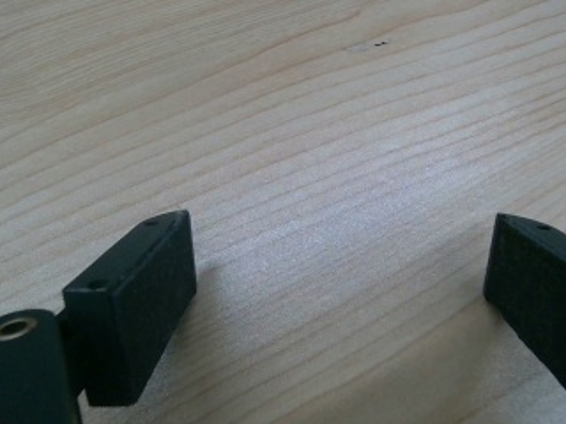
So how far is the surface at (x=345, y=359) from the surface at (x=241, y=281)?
approx. 3.5 centimeters

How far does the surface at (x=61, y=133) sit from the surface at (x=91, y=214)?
approx. 3.5 centimeters

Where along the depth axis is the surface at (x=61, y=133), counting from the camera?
approx. 13.5 centimeters

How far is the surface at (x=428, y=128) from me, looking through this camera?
approx. 12.9 centimeters

